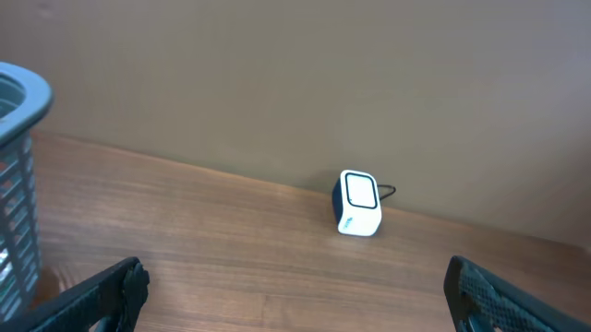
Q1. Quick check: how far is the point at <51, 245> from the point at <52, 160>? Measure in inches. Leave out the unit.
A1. 8.1

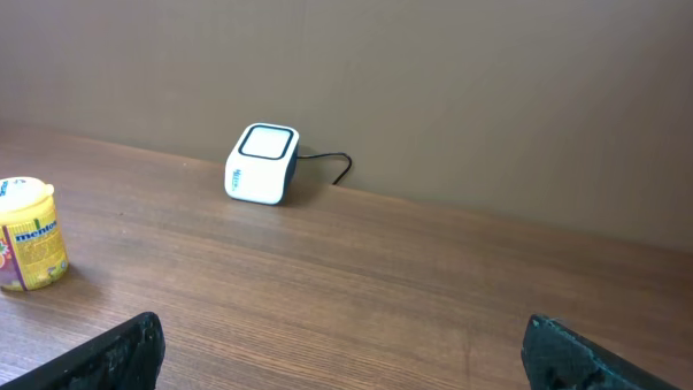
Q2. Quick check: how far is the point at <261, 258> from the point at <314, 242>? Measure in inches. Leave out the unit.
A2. 2.9

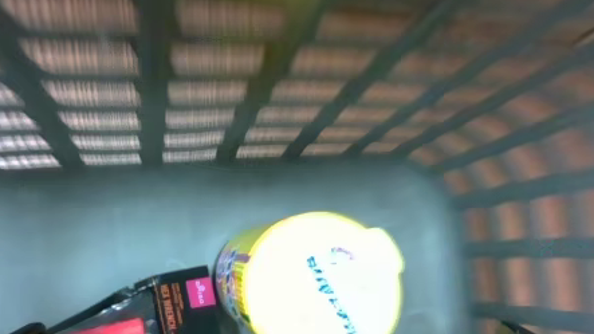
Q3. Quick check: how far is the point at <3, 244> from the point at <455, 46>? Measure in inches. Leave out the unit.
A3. 8.3

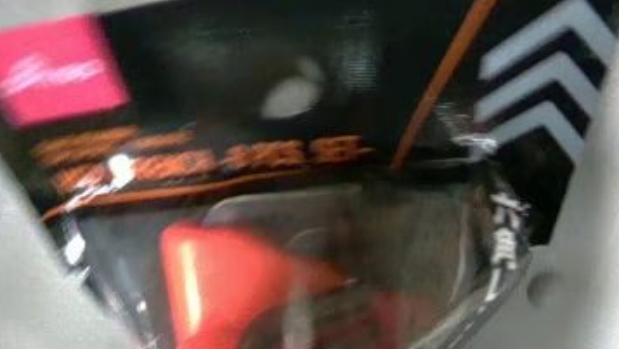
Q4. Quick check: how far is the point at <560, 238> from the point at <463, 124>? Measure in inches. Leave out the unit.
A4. 1.0

